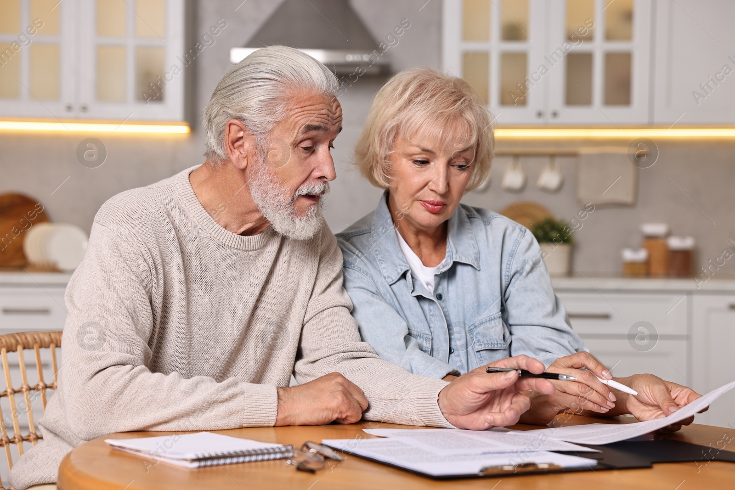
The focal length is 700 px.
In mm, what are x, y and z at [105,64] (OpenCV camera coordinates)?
(-1267, -877, 3393)

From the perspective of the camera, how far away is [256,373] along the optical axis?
1454 millimetres

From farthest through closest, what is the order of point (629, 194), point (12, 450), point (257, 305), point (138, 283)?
point (629, 194) → point (12, 450) → point (257, 305) → point (138, 283)

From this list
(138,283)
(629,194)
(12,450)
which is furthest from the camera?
(629,194)

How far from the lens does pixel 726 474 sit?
2.97 feet

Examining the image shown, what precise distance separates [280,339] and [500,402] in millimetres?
518

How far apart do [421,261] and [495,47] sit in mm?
2046

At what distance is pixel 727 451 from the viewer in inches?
40.4

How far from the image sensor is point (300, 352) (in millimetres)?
1509

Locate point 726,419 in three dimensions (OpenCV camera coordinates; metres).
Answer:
(1.59, 0.78, 3.10)

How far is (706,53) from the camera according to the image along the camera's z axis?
333 cm

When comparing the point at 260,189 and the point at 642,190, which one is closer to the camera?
the point at 260,189

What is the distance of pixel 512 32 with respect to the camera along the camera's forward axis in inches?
135

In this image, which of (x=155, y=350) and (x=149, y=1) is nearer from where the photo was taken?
(x=155, y=350)

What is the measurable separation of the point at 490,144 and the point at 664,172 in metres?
2.35

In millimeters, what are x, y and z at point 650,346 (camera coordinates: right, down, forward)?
(1241, 443, 3070)

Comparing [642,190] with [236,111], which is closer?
[236,111]

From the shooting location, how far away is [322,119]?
4.55 ft

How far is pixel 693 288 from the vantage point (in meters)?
3.04

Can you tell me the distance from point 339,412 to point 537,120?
8.41 ft

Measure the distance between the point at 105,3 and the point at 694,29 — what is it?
2.82 metres

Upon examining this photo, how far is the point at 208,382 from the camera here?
112 centimetres

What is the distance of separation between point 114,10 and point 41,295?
4.61 feet
